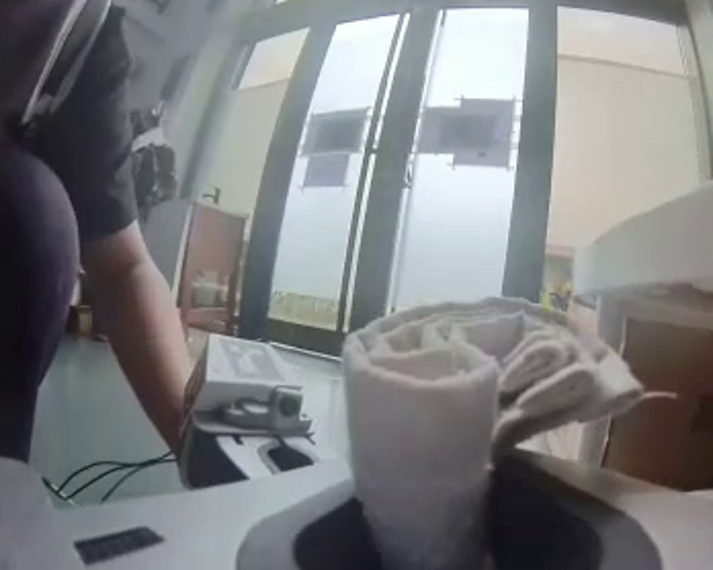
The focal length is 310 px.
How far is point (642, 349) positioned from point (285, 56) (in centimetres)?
301.5

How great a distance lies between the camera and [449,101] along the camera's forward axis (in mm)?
1622

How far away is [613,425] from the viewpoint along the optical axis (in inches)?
14.84

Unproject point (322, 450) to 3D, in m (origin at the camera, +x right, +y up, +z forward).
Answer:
(-0.034, -0.138, 0.251)

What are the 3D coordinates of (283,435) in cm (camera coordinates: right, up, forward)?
(-6.6, -12.5, 25.4)

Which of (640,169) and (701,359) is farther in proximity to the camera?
(640,169)

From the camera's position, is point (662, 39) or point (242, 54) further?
point (242, 54)

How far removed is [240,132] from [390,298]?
6.062ft

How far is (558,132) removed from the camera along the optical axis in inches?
52.78

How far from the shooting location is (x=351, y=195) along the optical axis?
184.7 cm

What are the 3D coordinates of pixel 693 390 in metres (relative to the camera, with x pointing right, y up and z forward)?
(0.562, -0.188, 0.310)

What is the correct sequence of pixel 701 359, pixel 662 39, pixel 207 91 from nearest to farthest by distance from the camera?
pixel 701 359
pixel 662 39
pixel 207 91

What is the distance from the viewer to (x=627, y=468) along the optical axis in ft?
1.154

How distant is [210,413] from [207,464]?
0.041m

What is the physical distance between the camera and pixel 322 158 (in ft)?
6.503

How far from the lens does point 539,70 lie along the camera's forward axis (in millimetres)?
1360

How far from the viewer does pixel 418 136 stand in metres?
1.685

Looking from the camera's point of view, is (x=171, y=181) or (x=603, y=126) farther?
(x=171, y=181)

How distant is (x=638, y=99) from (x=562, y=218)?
92.9 cm

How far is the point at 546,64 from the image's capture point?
1.345m

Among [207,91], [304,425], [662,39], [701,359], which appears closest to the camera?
[304,425]

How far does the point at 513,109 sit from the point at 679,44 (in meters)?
1.343

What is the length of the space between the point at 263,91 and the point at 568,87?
224.6 centimetres
